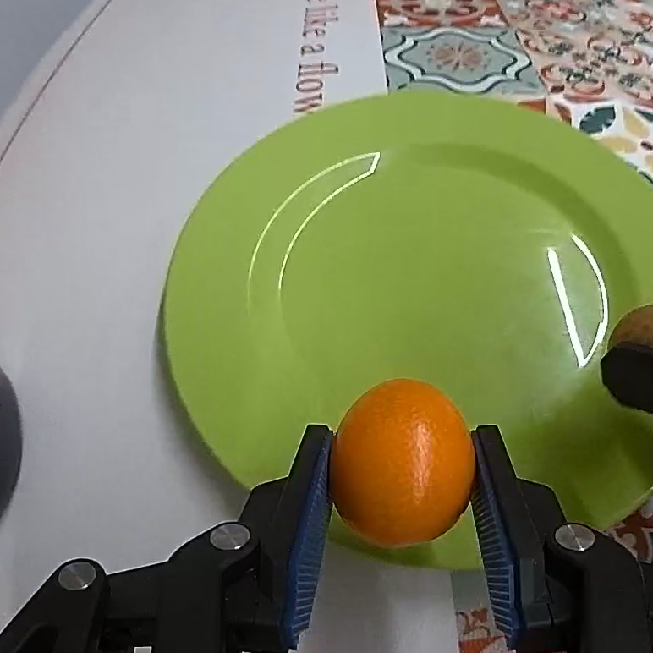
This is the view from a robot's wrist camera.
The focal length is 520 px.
Looking at the orange, how wide is it (millimetres)? No need to be exact. Just the number.
30
In this image, which is closer: the orange or the white table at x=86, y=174?
orange
Give me the depth of the green plate. In millimetres, please. No need to be exact. Just the number.
211
Between the green plate at x=433, y=276 and the orange at x=405, y=472, what's the distance (millimetres)? No need to be exact. Just the number.
121
